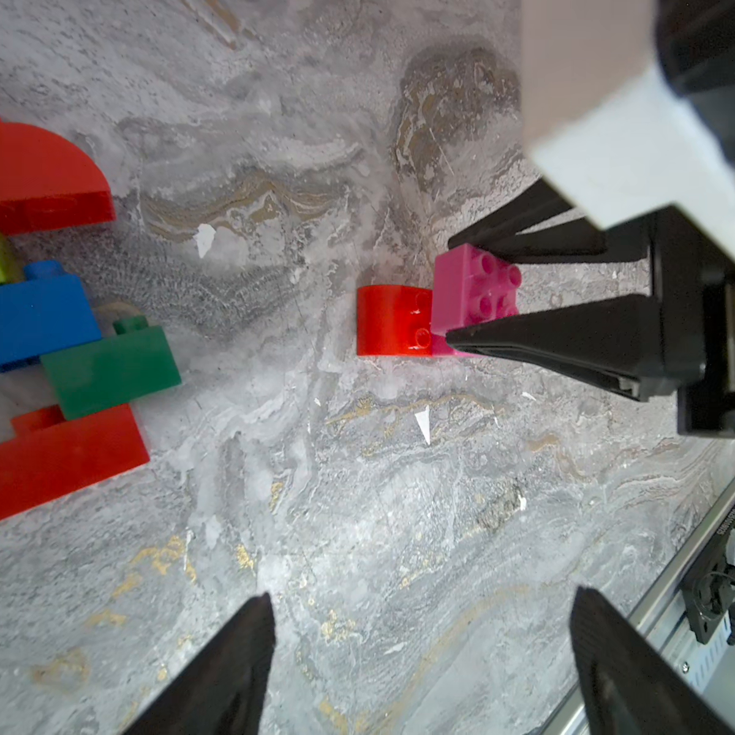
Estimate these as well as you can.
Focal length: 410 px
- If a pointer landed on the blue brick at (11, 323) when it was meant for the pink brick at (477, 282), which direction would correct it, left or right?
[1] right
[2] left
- [1]
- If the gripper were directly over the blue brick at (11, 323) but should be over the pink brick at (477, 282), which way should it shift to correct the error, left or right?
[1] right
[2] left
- [1]
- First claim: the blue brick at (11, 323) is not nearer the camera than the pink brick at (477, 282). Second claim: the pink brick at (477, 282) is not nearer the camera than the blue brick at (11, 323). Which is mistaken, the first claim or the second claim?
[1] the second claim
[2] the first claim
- [2]
